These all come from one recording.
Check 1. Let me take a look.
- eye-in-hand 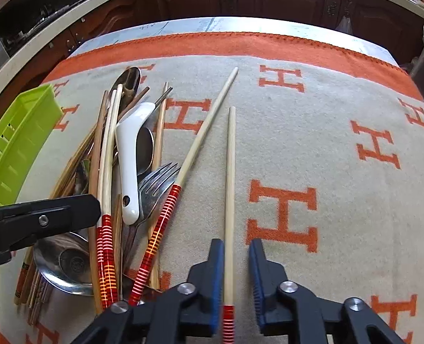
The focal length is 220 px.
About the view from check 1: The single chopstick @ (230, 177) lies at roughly 149 millimetres from the camera.
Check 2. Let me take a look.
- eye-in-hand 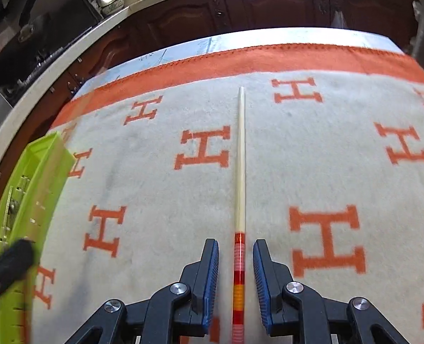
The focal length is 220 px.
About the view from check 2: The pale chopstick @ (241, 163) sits 162 millimetres from the camera.
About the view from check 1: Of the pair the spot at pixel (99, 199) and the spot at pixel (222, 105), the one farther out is the spot at pixel (222, 105).
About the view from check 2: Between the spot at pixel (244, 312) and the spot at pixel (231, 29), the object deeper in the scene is the spot at pixel (231, 29).
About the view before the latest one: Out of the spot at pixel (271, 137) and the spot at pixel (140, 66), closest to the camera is the spot at pixel (271, 137).
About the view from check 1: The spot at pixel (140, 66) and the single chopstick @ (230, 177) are 208 millimetres apart.
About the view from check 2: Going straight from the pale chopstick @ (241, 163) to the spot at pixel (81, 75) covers 583 millimetres.
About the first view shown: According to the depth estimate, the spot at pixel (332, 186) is 137 millimetres from the camera.
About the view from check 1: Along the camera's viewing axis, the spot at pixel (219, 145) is 166 millimetres out.
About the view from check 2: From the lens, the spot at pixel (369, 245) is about 102 millimetres away.
